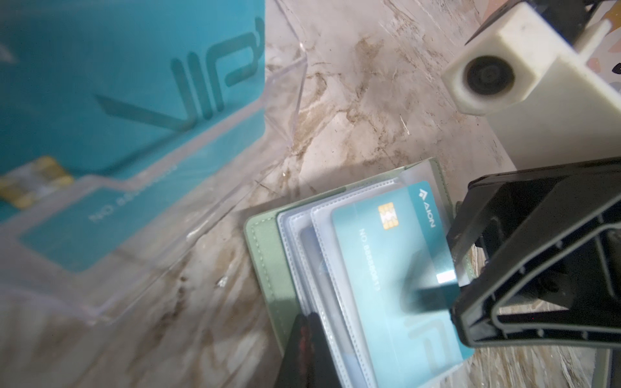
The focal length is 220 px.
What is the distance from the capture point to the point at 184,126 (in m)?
0.073

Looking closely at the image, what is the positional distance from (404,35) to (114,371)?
1.128 ft

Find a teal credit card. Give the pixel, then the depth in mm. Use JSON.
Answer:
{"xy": [386, 268], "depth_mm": 100}

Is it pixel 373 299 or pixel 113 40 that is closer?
pixel 113 40

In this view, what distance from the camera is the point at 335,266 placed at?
9.6 centimetres

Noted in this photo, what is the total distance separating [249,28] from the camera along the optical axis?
77 mm

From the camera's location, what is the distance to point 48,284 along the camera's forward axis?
0.217 feet

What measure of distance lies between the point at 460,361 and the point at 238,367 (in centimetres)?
10.4

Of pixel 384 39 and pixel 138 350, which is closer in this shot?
pixel 138 350

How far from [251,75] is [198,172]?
4.2cm

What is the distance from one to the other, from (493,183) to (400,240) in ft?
0.254

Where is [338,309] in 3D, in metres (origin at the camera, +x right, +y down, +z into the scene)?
(0.014, 0.043, 0.095)

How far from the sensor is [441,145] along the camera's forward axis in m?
0.223

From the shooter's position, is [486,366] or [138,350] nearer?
[138,350]

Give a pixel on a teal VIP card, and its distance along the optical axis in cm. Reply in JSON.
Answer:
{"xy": [134, 84], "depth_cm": 5.6}

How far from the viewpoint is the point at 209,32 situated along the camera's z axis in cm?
6.6

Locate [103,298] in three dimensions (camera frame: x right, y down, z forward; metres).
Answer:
(-0.066, 0.029, 0.071)

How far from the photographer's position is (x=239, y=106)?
0.090 meters

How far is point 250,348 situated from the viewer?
0.089 m
